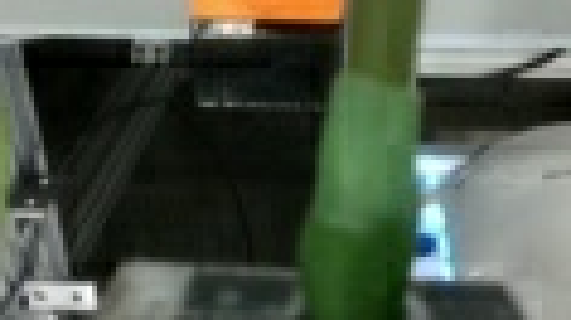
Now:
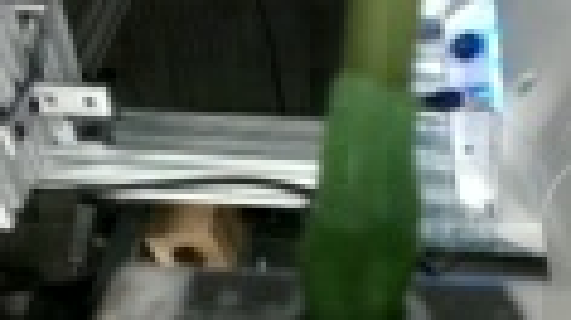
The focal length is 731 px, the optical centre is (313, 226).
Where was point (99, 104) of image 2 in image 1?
[85, 298]
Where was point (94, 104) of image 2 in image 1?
[80, 298]
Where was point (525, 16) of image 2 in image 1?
[470, 222]
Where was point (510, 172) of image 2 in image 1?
out of view
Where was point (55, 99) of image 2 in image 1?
[45, 295]
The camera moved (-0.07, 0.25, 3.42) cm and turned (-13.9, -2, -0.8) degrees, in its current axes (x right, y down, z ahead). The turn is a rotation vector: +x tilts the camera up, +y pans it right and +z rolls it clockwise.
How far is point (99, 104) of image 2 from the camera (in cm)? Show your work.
Match in image 1: (85, 298)
Lens distortion: small
Without the rotation = (85, 298) rotated by (13.9, 2, 0.8) degrees = (112, 117)
Shift in x = 112 - 99 = 13 px
Pixels from centre = 112 - 313 = -201 px
Depth = (focal length * move right - pixels from centre * move ahead) / shift = (731 * (-0.07) - (-201) * 3.42) / 13 = (-51.17 - (-687.42)) / 13 = 636.25 / 13 = 48.9 cm
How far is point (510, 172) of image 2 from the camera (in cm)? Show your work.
Match in image 1: out of view, so can't triangulate
Depth by eye ≈ 37.3 cm
